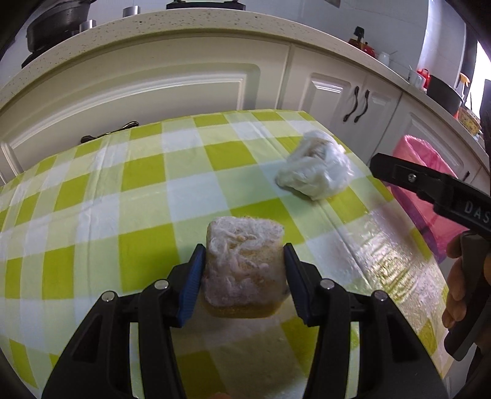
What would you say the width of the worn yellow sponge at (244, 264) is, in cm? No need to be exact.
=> Maybe 5 cm.
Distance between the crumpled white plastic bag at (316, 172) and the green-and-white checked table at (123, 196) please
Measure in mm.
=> Around 204 mm.
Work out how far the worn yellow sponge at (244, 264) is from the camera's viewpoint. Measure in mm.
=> Roughly 103 mm.
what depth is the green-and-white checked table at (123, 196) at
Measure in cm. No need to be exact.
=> About 18 cm.
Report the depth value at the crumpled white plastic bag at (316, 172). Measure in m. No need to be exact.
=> Estimated at 0.17 m.
